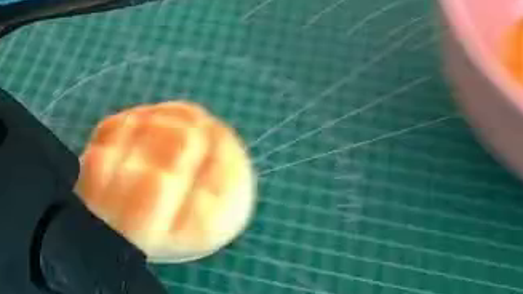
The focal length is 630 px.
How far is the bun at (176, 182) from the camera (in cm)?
27.6
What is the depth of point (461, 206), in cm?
29.5
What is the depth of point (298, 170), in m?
0.308
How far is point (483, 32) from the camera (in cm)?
30.9
